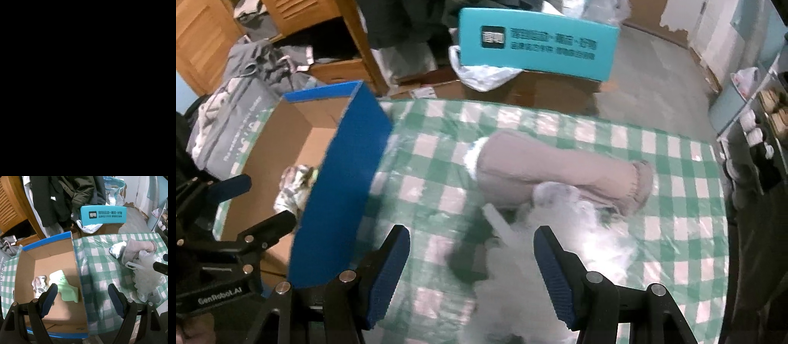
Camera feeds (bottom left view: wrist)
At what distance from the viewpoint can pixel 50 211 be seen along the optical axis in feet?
1.408

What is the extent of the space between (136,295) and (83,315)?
220 millimetres

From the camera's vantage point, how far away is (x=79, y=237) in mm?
736

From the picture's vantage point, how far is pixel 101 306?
0.739ft

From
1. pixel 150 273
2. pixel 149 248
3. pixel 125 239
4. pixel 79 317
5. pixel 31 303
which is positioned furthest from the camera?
pixel 125 239

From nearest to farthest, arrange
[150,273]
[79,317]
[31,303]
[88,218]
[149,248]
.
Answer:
[31,303] < [150,273] < [79,317] < [149,248] < [88,218]

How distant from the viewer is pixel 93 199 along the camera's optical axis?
0.414 meters

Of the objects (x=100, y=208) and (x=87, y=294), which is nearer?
(x=87, y=294)

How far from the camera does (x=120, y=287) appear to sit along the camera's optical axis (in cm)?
26.3

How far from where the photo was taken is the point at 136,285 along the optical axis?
0.222 m

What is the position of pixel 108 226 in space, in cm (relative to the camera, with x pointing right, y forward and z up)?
(18.9, 55.2, 25.7)

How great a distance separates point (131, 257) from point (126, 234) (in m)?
0.165

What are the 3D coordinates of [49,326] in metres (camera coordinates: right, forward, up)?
(-0.116, 0.179, -0.223)

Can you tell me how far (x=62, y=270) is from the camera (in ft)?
1.030

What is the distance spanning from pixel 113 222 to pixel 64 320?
0.641 metres

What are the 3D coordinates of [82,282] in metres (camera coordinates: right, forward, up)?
(-0.005, 0.277, -0.082)

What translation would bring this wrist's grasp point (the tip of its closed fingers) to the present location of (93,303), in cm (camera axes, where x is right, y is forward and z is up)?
(3.4, 10.5, -10.5)

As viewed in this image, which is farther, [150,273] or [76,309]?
[76,309]

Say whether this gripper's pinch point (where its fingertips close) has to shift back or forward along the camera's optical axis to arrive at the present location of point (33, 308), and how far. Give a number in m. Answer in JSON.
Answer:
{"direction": "back", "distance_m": 0.075}

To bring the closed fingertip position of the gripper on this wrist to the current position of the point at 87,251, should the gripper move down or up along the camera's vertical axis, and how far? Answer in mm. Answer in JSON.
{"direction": "up", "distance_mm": 73}

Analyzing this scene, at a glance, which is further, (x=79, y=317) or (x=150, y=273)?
(x=79, y=317)

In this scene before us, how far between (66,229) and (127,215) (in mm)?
1124

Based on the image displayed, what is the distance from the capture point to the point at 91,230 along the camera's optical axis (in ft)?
1.687

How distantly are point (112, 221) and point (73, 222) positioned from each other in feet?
1.599

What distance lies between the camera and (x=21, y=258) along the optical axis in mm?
246

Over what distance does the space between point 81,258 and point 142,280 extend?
0.792 feet

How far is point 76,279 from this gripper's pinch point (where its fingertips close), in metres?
0.169
